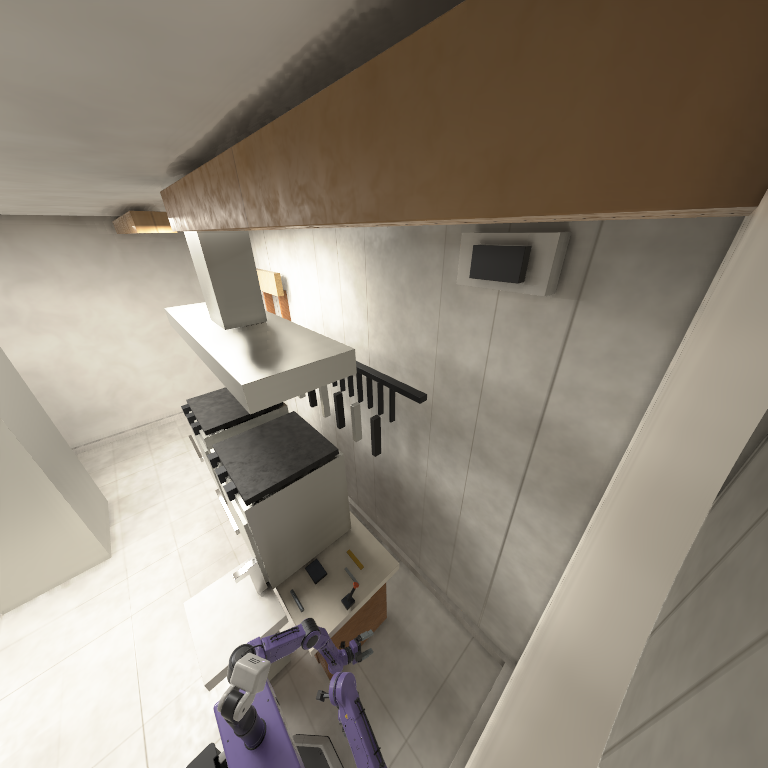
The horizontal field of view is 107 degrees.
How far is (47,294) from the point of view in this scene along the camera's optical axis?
3.46 meters

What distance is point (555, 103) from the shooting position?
190 millimetres

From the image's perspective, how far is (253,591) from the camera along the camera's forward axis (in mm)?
1718

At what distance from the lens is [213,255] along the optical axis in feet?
4.45

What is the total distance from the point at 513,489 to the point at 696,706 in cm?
98.3

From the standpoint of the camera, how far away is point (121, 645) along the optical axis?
219.2 cm

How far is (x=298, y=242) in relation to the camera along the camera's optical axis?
89.49 inches

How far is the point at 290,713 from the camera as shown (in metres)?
1.87

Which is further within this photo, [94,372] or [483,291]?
[94,372]

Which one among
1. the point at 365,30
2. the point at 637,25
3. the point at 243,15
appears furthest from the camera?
the point at 365,30

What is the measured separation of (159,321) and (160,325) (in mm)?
61

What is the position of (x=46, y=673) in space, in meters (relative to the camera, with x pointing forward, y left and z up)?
(2.057, 2.447, -2.099)

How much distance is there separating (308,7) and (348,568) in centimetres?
223.0

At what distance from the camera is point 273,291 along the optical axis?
265.6 cm

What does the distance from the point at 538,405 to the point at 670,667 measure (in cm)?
81.7

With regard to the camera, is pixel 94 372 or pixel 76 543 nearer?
pixel 76 543

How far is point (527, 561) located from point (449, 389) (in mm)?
1063

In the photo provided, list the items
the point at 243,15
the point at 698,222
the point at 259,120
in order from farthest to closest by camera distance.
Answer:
the point at 698,222 → the point at 259,120 → the point at 243,15

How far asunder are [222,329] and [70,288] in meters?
3.81

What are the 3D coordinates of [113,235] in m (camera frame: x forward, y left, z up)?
(3.656, 3.485, 1.913)

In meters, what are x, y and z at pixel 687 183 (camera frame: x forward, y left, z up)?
(0.161, -0.172, 0.114)

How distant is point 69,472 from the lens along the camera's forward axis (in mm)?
2698

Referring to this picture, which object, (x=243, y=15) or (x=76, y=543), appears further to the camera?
(x=76, y=543)
